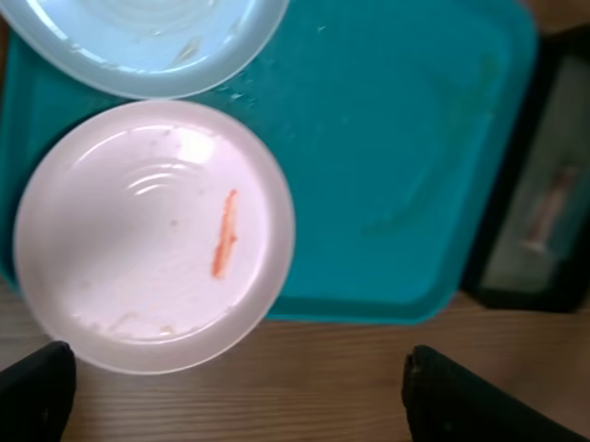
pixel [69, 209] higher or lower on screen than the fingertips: higher
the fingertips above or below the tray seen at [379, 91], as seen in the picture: below
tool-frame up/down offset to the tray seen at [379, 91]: 25 mm up
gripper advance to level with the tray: 271 mm
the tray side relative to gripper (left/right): right
